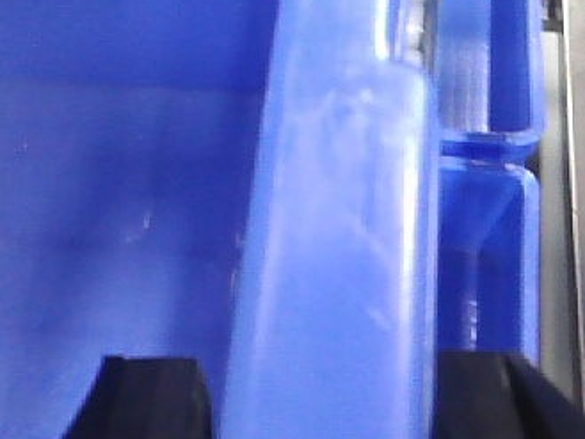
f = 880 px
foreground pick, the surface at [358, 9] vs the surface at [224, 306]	the surface at [358, 9]
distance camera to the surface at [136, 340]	277 mm
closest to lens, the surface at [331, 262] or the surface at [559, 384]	the surface at [331, 262]
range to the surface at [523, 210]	862 mm
